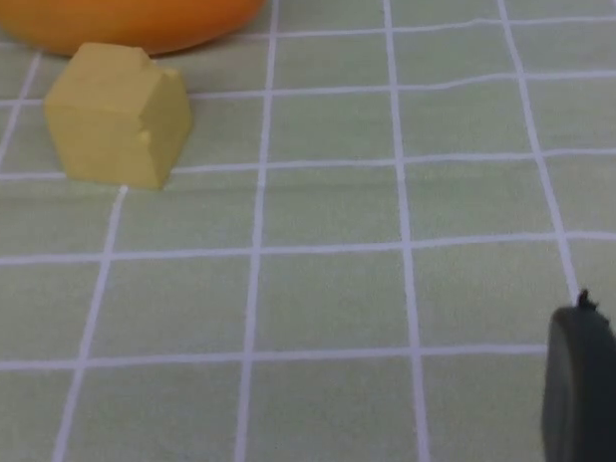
Query: Does the yellow block at <118, 106> measure narrower than 10 cm? (Y/N)
Result: Y
Query: Toward which side of the image, left or right, must the yellow block at <118, 106> move to be horizontally centred?
Result: right
